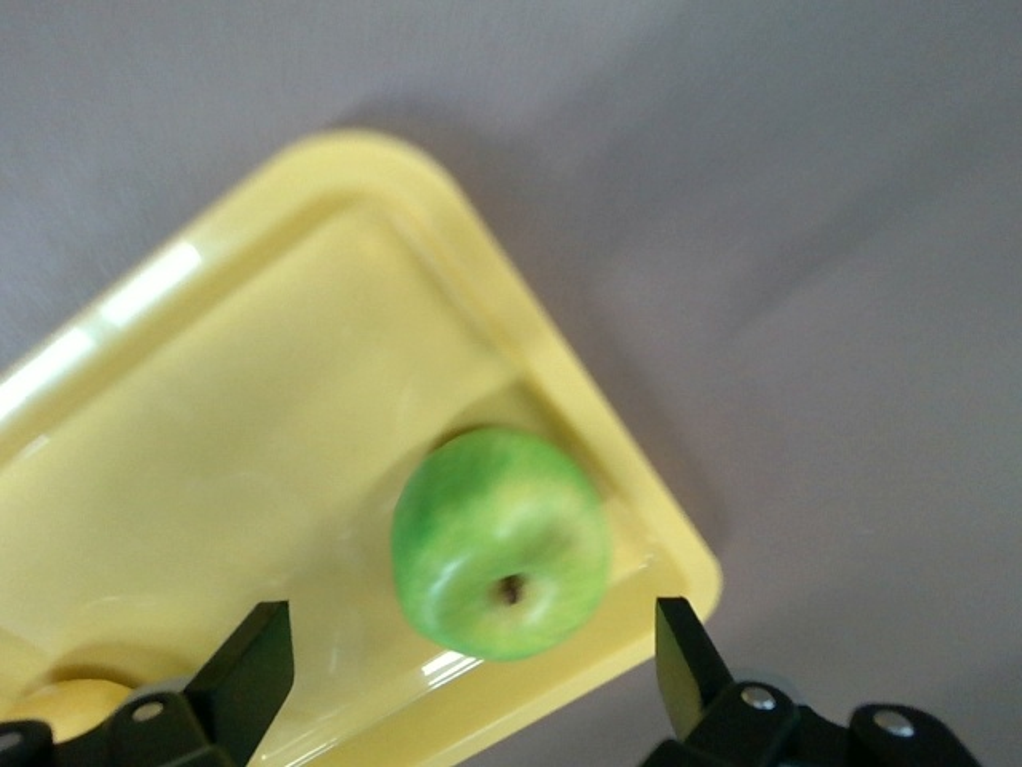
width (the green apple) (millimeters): 80
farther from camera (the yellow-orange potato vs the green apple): yellow-orange potato
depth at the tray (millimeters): 237
